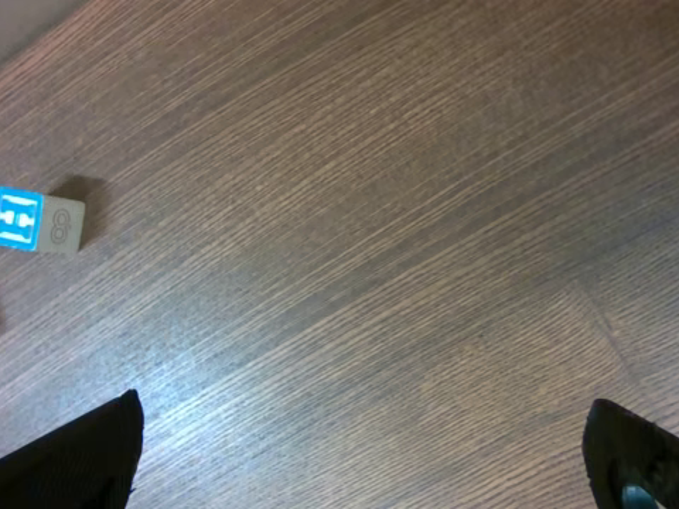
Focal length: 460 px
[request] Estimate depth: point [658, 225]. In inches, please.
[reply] 8.3
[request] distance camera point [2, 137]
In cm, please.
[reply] 28.9
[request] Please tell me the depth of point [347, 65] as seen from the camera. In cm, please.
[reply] 24.5
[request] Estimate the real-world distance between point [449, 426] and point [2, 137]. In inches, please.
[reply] 12.2
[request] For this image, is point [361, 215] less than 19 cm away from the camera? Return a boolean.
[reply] False
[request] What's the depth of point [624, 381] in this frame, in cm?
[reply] 21.1
